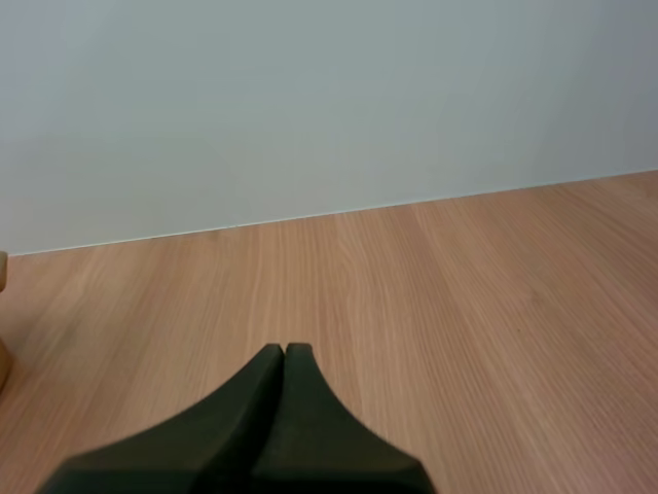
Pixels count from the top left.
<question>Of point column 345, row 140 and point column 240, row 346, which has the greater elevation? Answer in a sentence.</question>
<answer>Point column 345, row 140 is higher.</answer>
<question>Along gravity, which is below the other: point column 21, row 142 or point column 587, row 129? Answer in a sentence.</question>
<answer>Point column 587, row 129 is lower.</answer>
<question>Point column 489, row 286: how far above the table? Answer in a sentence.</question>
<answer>Its height is 0.0 centimetres.</answer>
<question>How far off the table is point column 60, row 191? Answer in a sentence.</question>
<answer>Its height is 7.1 centimetres.</answer>
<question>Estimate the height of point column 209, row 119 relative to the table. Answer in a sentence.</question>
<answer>It's 12.1 centimetres up.</answer>
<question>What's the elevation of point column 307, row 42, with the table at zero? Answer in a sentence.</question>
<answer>It's 17.3 centimetres up.</answer>
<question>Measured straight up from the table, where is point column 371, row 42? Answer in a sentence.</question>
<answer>Its height is 16.6 centimetres.</answer>
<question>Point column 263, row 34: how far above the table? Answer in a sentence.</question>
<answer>It's 18.3 centimetres up.</answer>
